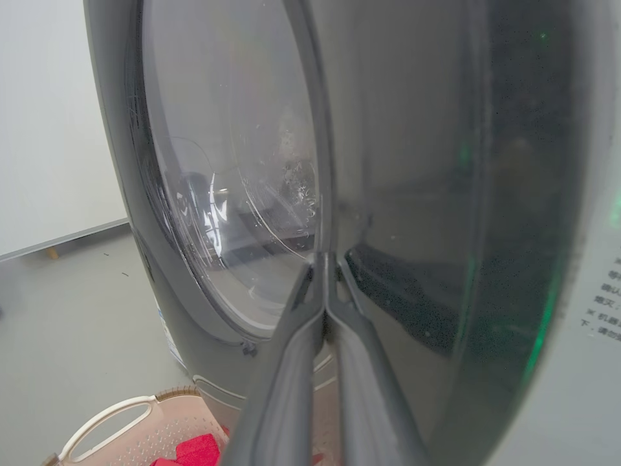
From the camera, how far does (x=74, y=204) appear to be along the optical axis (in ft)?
3.310

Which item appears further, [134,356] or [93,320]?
[93,320]

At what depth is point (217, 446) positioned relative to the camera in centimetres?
38.5

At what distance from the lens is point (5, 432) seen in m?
0.461

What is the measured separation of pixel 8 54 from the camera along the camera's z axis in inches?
31.06

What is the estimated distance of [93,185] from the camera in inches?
40.93

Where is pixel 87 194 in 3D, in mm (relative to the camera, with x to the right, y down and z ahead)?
(-731, -126, 1031)

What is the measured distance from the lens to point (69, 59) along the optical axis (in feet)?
2.932

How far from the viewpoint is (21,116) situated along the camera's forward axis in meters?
0.843

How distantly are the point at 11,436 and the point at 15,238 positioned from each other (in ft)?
2.185

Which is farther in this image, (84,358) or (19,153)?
(19,153)

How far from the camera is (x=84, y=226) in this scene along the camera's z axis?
1.052 meters

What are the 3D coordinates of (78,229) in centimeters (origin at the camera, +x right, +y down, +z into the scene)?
(-77.1, -1.3, 103.9)

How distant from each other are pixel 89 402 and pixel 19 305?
1.398ft

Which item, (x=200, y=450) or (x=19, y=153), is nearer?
(x=200, y=450)

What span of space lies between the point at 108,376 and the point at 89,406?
66 millimetres

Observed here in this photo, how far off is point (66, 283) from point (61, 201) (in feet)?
0.958

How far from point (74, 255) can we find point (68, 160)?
291 millimetres

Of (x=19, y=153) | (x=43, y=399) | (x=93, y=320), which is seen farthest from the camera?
(x=19, y=153)

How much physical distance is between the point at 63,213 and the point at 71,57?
0.454 m

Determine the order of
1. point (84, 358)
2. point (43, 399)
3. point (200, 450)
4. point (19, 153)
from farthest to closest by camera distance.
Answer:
point (19, 153) > point (84, 358) > point (43, 399) > point (200, 450)

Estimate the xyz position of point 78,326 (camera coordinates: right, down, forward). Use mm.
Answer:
(-528, 211, 694)

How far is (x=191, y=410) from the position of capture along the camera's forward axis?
1.260 ft
